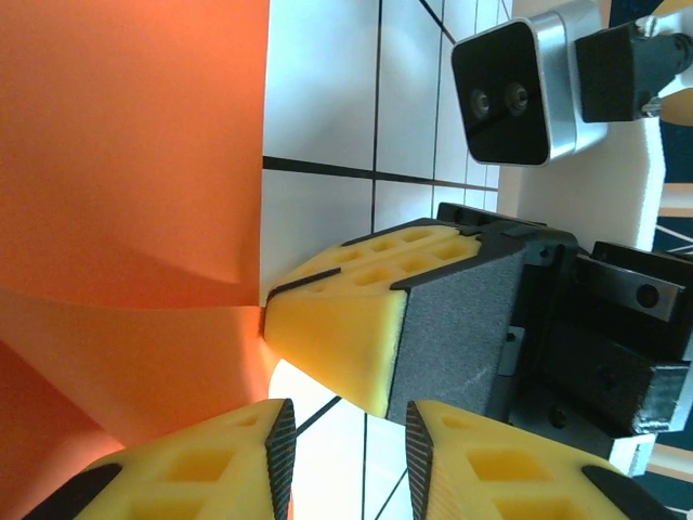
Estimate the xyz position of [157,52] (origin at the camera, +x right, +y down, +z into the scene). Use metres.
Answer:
(-0.042, -0.047, 0.095)

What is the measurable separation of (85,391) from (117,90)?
0.205ft

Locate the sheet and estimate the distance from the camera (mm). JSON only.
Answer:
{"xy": [130, 163], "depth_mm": 92}

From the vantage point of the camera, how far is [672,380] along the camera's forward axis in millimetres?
102

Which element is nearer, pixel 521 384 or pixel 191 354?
pixel 191 354

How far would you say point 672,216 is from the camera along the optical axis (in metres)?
0.53

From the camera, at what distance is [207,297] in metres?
0.12

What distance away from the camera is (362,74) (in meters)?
0.18

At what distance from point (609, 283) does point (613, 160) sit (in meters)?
0.04

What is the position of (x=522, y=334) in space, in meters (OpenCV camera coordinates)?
(0.052, 0.021, 0.126)

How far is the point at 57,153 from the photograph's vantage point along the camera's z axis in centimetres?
7.9

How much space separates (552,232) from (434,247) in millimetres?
34

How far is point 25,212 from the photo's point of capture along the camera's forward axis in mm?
75

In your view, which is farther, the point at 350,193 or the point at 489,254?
the point at 350,193

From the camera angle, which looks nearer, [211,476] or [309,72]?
[211,476]

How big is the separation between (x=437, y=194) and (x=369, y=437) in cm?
17.0

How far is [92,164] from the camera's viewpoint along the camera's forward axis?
0.278 ft

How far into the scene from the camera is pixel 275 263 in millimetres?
143
